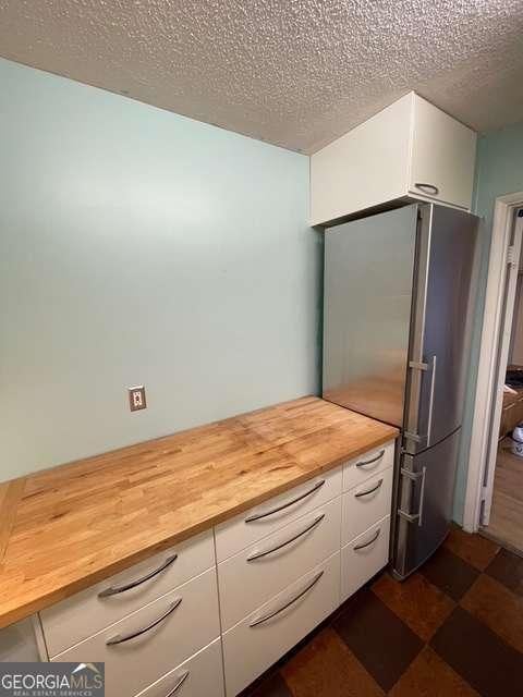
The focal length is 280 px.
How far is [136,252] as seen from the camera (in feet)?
3.84

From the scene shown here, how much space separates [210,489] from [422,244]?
127 cm

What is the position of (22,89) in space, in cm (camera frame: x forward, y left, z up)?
(93, 81, 87)

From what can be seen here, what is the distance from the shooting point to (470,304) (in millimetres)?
1434

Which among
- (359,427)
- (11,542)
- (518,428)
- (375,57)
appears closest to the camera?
(11,542)

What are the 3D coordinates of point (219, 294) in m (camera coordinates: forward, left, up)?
(1.39, 0.21, 0.27)

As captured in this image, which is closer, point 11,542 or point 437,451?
point 11,542

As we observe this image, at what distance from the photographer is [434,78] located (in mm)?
1058

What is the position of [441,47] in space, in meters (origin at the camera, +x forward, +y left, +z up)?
(0.92, -0.60, 1.00)

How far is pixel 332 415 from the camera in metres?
1.51

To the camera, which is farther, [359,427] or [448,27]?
[359,427]

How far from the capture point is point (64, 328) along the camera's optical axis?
3.48 feet

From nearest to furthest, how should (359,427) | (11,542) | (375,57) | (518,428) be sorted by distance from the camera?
(11,542)
(375,57)
(359,427)
(518,428)

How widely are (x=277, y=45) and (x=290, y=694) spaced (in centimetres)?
229

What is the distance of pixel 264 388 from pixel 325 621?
3.64 feet

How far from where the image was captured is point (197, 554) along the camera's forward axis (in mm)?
810

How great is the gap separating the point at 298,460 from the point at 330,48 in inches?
56.7

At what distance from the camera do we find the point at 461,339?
1.41 m

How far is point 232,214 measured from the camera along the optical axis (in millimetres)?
1393

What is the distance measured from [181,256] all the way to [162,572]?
1163 millimetres

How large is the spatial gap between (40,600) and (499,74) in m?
2.13

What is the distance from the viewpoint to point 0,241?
0.93 metres

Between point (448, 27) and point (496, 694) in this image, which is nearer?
point (448, 27)
